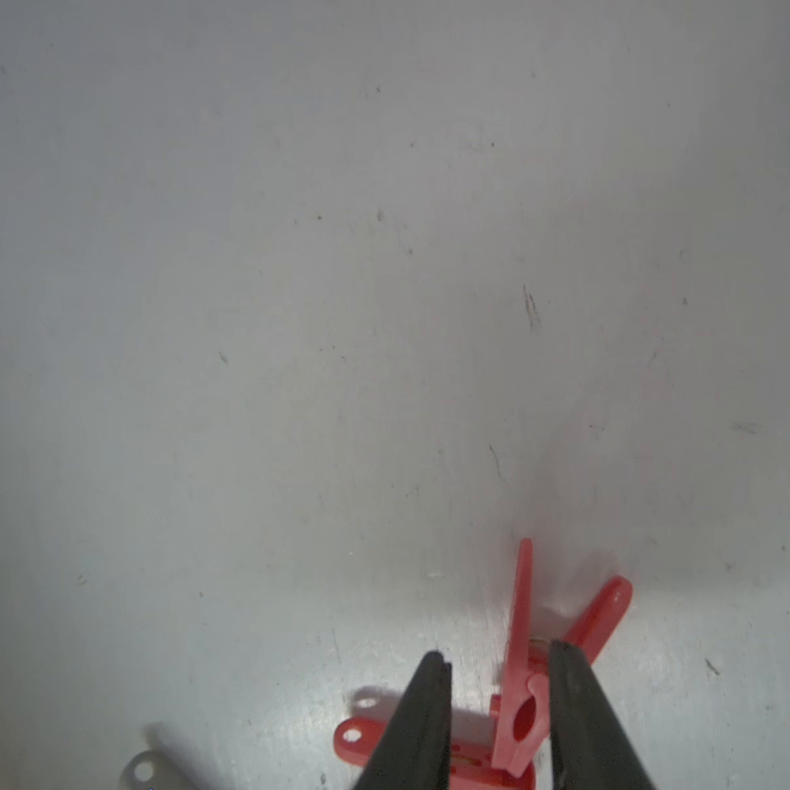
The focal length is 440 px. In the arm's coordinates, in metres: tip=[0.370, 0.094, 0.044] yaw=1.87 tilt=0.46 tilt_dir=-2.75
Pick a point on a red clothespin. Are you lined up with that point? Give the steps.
Red clothespin: at (521, 706)
Going straight down, the gripper lands at: (473, 599)
Offset right in the picture ≈ 0.012 m
Offset up in the picture ≈ -0.023 m
Picture right, in the arm's axes = (cos(yaw), sin(yaw)) = (cos(1.87), sin(1.87)) = (-0.295, 0.956)
Picture up, in the arm's axes = (-sin(yaw), cos(yaw)) = (-0.956, -0.295)
Move = offset right × picture right + offset up × picture up = 0.012 × (-0.295, 0.956) + (-0.023) × (-0.956, -0.295) = (0.018, 0.018) m
New position = tip + move = (0.370, 0.094) + (0.018, 0.018) = (0.388, 0.112) m
Length of the move = √(0.018² + 0.018²) = 0.025 m
Lined up (within 0.02 m)? 0.025 ≥ 0.02, so no
